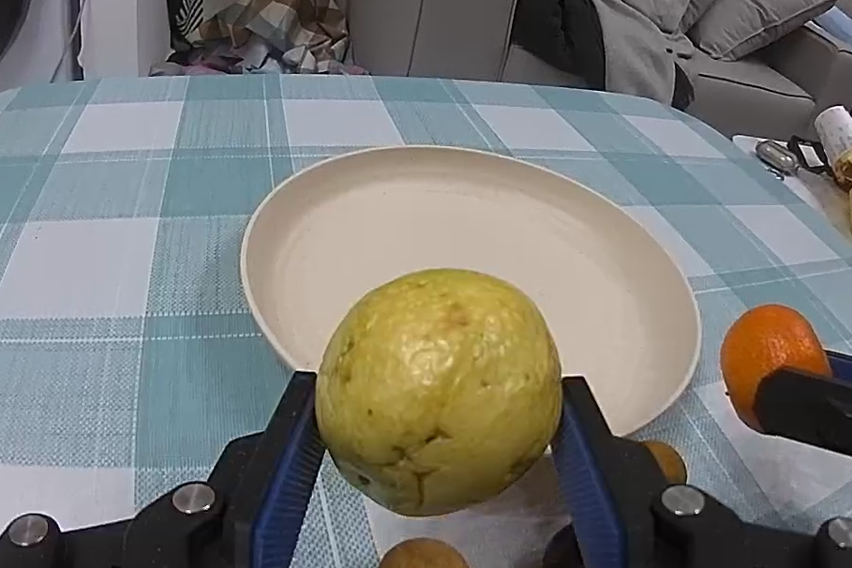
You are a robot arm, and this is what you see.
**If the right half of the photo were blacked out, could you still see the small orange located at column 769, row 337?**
No

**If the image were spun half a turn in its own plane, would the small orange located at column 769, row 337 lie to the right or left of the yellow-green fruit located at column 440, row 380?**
Left

